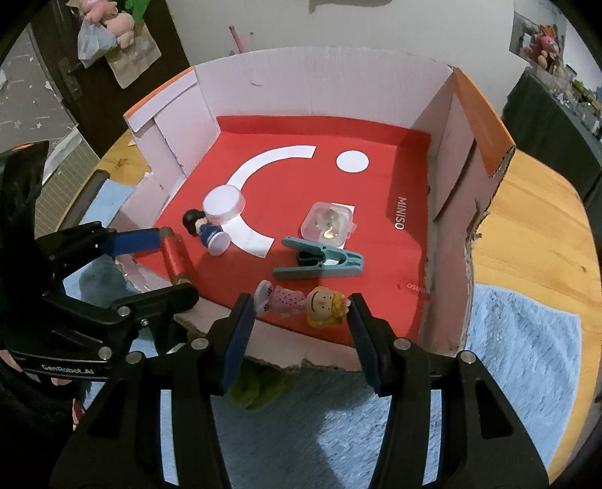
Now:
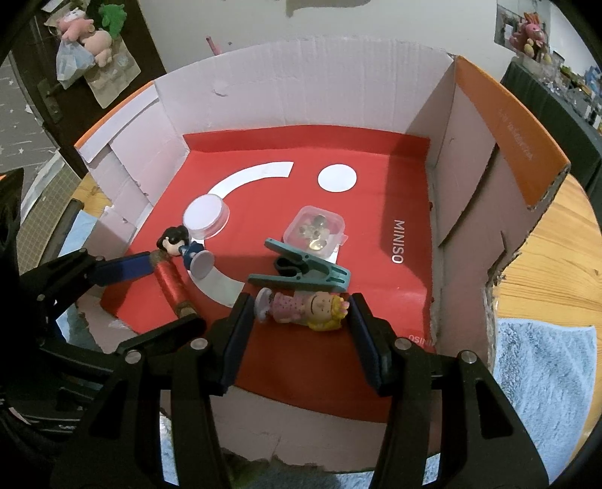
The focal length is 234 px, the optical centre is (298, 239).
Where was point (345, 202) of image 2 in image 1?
[359, 181]
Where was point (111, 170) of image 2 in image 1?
[154, 141]
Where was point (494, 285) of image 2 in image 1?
[472, 239]
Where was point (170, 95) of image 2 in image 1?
[209, 80]
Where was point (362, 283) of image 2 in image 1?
[369, 240]
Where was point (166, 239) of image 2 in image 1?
moved
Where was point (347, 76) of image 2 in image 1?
[365, 79]
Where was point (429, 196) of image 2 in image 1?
[428, 181]
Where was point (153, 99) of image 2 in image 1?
[193, 83]
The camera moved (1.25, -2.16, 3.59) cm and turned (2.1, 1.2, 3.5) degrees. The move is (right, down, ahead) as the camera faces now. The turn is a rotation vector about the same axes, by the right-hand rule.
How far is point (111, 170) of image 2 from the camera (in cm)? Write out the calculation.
Same point in image 1: (154, 141)
Lens distortion: too large to triangulate
Estimated depth ≈ 15.5 cm
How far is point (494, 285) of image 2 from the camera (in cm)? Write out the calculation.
Same point in image 1: (472, 239)
Lens distortion: too large to triangulate
Estimated depth ≈ 7.5 cm
